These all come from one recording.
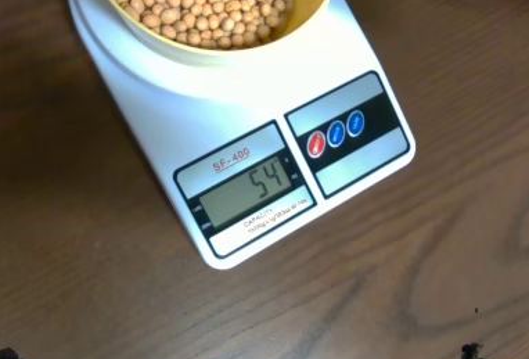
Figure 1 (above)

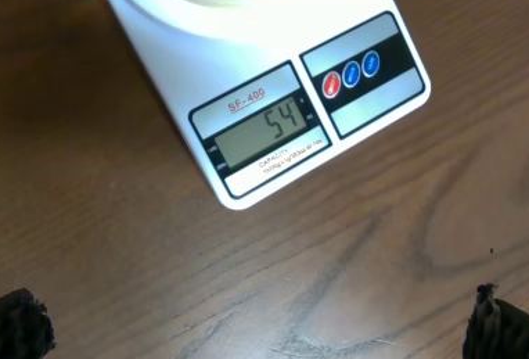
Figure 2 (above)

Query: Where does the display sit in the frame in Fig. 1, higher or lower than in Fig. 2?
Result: lower
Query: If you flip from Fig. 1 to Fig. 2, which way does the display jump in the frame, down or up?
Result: up
